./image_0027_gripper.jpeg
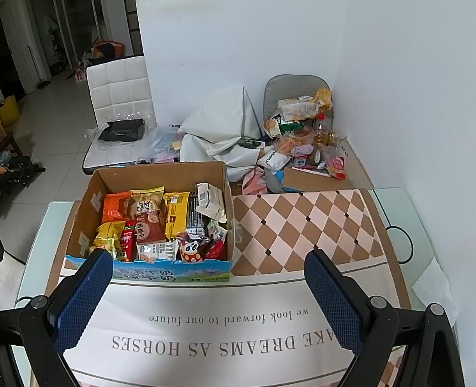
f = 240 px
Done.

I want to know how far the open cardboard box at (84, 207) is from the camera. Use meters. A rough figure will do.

roughly 0.46 metres

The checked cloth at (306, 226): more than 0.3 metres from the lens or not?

yes

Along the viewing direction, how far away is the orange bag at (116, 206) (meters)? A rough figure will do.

roughly 0.52 metres

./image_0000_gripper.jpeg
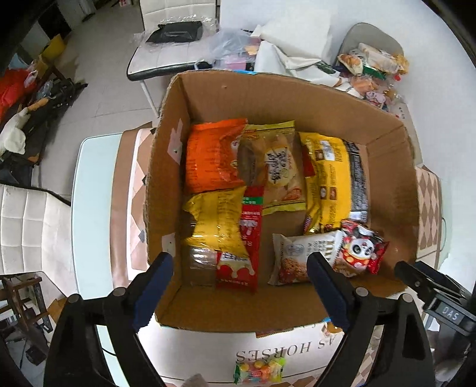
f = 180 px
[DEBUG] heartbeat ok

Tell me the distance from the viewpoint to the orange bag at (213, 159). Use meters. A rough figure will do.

roughly 0.19 metres

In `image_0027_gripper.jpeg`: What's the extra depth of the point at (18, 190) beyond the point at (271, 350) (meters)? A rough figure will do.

roughly 1.04 metres

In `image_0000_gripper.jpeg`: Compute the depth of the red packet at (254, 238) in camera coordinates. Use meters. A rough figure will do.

roughly 0.21 metres

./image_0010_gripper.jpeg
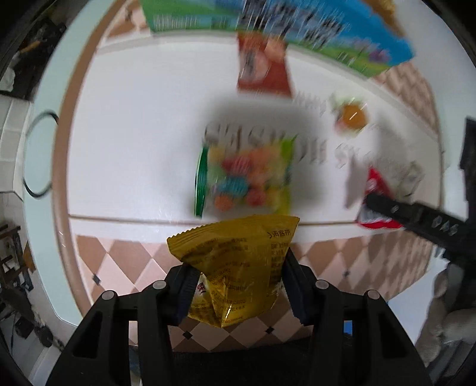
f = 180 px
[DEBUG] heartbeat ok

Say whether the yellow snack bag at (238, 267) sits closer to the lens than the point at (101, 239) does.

yes

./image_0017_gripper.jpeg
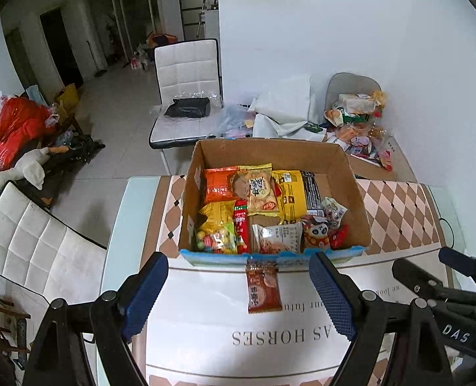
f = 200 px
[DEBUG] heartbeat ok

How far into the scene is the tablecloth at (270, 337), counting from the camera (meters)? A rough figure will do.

roughly 0.30 metres

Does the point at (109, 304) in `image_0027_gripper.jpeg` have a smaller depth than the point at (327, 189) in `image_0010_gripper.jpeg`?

no

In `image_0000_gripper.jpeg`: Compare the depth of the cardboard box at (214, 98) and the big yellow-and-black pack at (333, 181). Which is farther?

the big yellow-and-black pack

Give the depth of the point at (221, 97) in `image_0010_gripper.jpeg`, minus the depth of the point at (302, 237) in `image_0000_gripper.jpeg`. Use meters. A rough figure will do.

-0.05 metres

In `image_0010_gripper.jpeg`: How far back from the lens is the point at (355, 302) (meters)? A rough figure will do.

roughly 0.06 metres

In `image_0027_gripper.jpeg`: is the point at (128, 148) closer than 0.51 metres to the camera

no

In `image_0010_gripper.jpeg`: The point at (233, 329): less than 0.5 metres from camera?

yes

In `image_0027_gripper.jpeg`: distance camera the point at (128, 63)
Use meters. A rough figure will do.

roughly 1.09 metres

